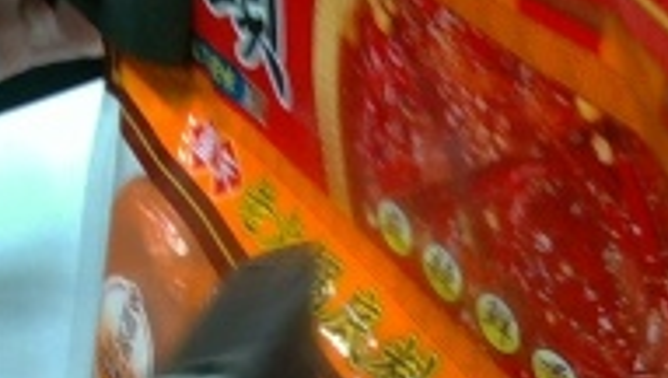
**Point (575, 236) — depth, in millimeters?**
81 mm

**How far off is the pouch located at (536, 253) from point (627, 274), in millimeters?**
11 mm

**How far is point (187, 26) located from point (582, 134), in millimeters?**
97 mm

